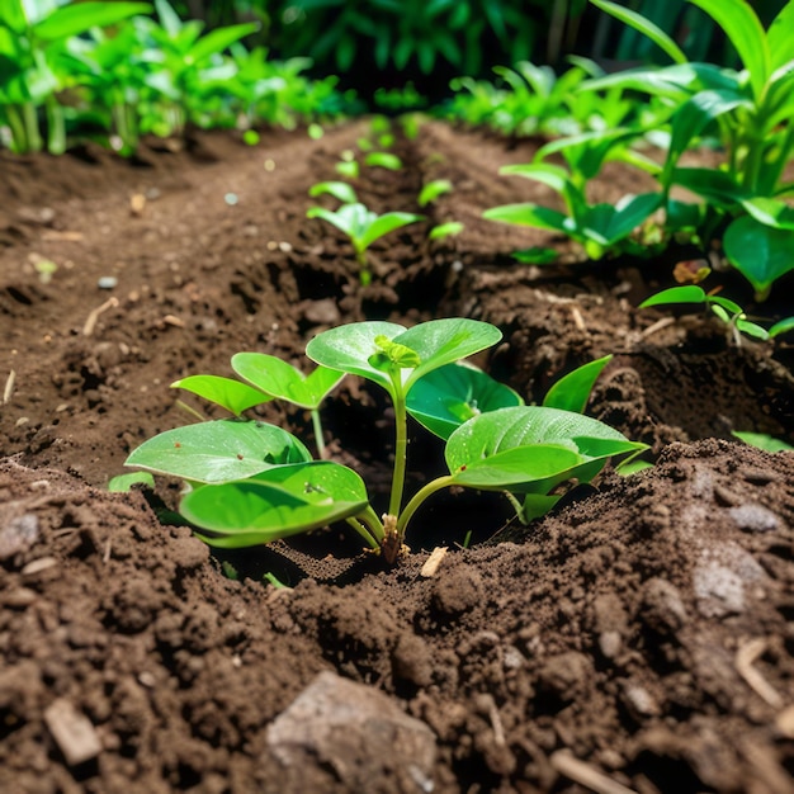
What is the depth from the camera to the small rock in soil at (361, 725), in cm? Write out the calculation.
Edge pixels: (265, 738), (435, 738)
True size across the view: about 4.7 cm
Size in pixels = 435 - 265 = 170 px
Focal length: about 920 px
Distance from the camera = focal length * true size / size in pixels = 920 * 4.7 / 170 = 25.4 cm
